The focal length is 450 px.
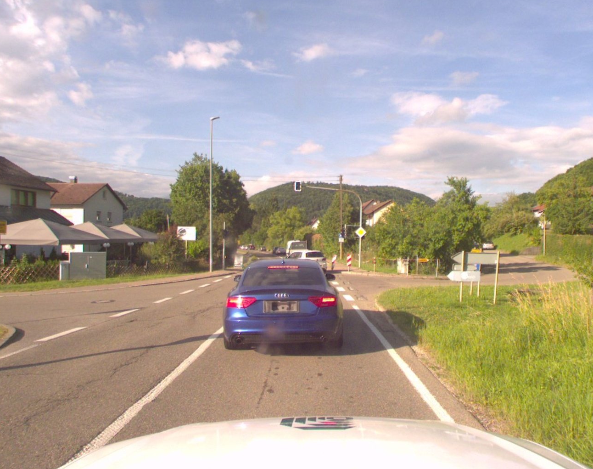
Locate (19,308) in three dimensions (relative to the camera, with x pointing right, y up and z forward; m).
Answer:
(-8.70, -2.33, 14.28)

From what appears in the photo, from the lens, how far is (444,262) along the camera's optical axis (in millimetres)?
28968

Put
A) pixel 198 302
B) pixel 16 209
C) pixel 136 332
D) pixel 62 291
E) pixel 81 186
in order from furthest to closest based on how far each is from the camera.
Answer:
1. pixel 81 186
2. pixel 16 209
3. pixel 62 291
4. pixel 198 302
5. pixel 136 332

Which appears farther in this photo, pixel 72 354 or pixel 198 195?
pixel 198 195

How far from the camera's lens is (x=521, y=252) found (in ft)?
181

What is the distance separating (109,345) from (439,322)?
20.2 feet

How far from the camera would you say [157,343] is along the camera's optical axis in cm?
746

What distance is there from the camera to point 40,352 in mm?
7129

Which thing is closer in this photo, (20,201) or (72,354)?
(72,354)

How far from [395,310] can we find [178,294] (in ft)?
32.2

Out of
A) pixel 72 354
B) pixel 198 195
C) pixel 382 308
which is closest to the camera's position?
pixel 72 354

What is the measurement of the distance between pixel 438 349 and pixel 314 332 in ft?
6.00

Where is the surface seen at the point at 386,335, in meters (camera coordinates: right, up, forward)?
(1.62, -1.77, 7.82)

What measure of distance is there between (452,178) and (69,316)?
25.0 metres

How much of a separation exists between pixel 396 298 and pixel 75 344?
787 cm

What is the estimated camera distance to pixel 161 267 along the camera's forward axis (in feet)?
95.8

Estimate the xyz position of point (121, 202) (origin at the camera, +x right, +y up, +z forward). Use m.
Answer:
(-22.35, 3.93, 58.18)

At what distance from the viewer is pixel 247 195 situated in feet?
247

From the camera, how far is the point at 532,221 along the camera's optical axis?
221 ft

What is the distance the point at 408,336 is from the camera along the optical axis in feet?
25.4

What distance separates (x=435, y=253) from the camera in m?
28.6

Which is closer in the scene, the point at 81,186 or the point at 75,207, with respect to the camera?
the point at 75,207

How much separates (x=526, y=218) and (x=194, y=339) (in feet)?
232
